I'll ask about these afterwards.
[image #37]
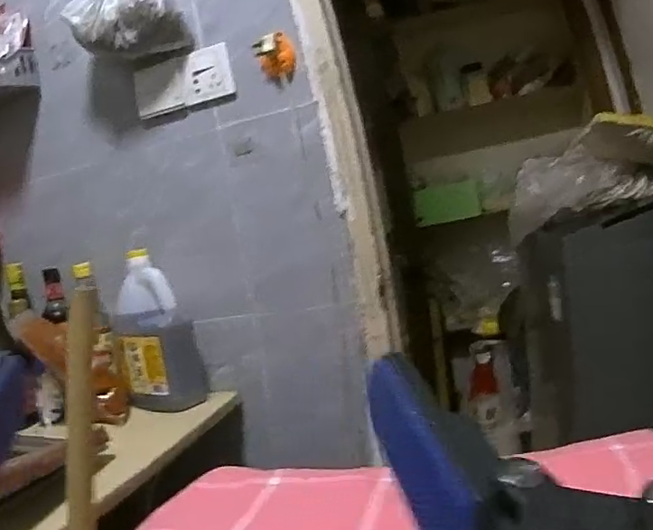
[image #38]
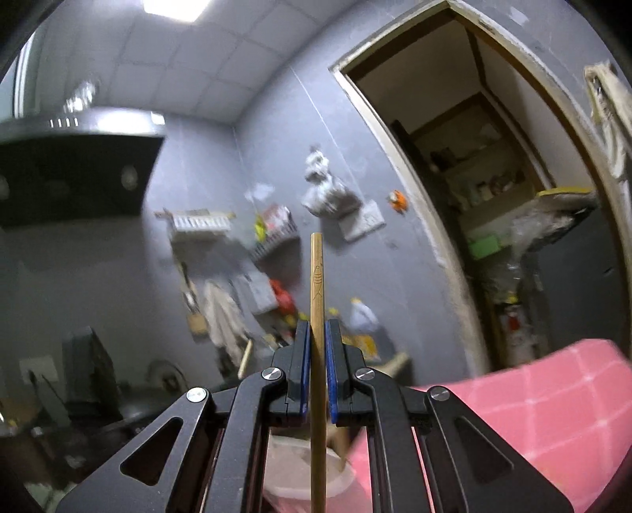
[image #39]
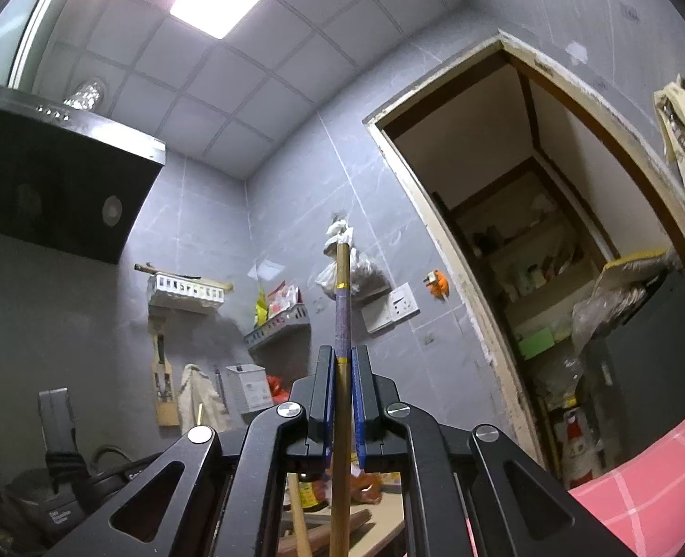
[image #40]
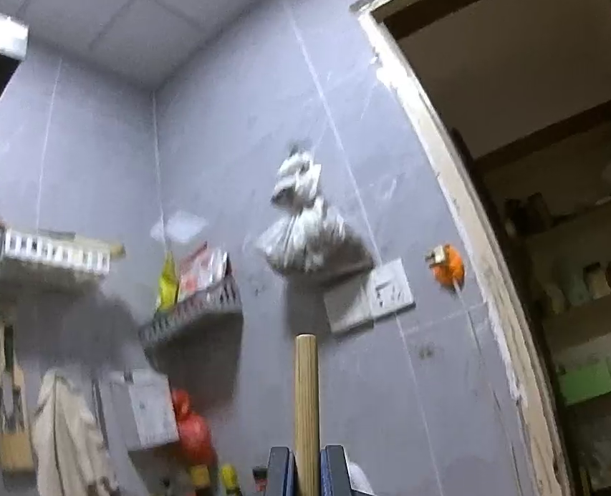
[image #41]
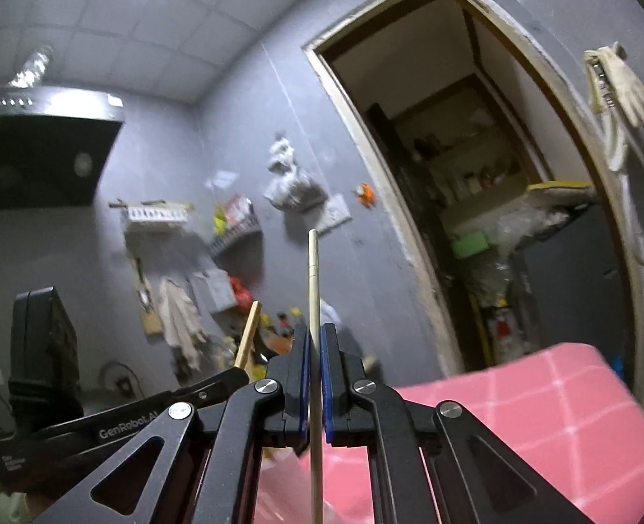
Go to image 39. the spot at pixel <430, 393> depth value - 69.6 cm
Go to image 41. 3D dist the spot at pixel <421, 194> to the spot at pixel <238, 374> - 161.3 cm
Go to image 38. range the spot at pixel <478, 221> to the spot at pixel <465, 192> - 25.8 cm
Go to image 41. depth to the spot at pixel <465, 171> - 179.4 cm
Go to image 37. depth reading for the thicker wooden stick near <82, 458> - 18.1 cm
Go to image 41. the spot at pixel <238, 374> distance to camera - 17.0 cm
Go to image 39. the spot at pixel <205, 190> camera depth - 126.6 cm
